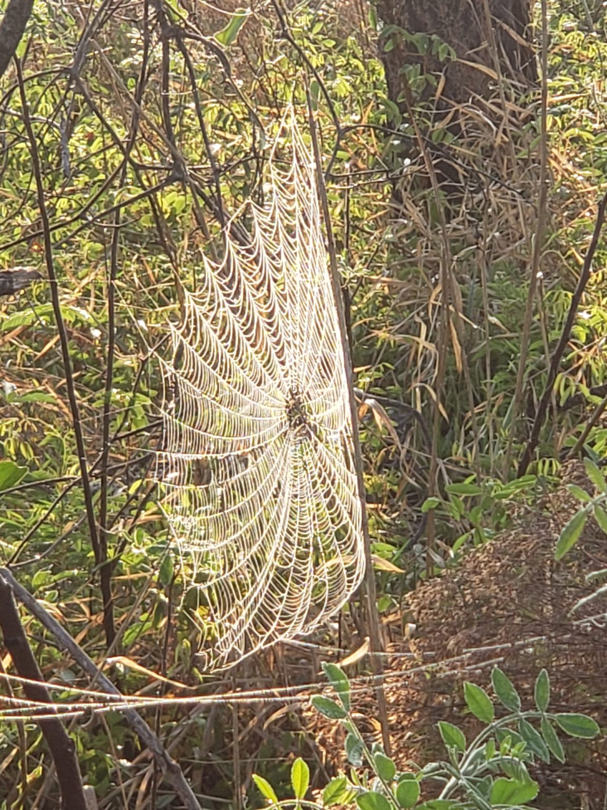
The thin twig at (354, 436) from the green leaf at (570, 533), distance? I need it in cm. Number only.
28.4
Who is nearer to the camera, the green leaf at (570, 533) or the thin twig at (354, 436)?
green leaf
